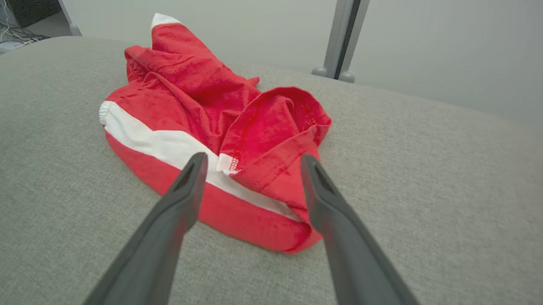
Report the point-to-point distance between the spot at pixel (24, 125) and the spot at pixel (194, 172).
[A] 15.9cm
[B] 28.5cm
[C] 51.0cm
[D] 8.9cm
B
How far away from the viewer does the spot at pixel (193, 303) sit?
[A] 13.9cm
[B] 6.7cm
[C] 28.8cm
A
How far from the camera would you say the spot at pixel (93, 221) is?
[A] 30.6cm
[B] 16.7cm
B
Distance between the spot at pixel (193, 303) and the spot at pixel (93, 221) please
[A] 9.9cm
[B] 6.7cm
A
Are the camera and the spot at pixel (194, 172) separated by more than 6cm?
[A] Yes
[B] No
A
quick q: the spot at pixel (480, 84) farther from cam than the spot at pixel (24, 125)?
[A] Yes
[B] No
A
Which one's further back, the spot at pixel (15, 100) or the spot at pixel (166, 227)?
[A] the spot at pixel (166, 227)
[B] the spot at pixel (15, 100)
B
